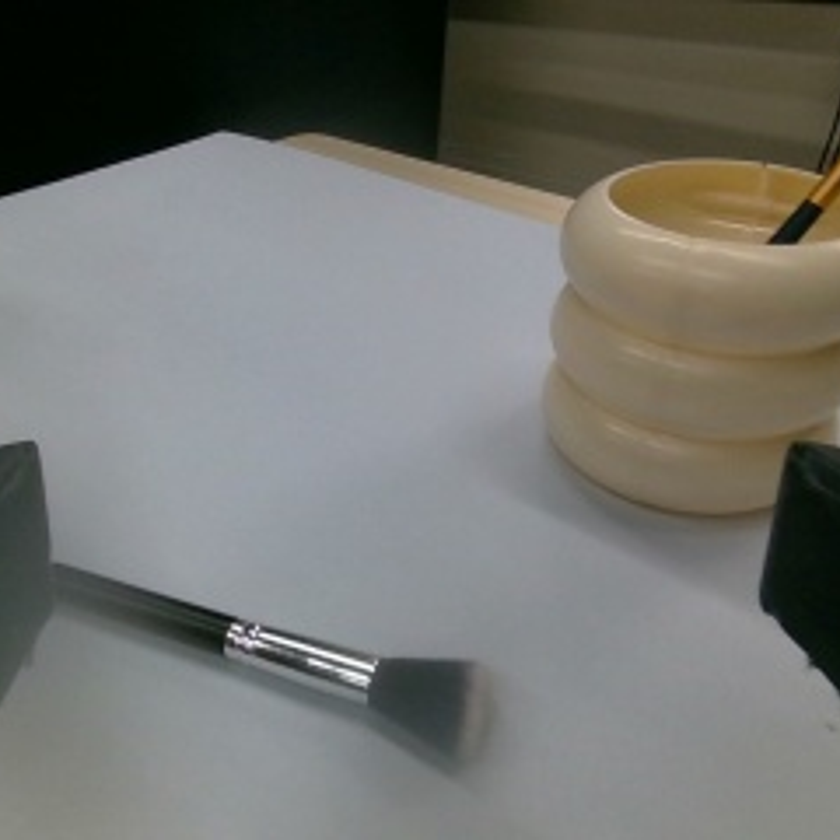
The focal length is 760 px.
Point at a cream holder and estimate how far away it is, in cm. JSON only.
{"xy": [708, 320], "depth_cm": 21.9}
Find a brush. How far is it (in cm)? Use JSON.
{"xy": [425, 694], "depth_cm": 19.8}
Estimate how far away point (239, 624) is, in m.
0.225
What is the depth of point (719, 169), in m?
0.276
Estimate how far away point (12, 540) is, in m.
0.077
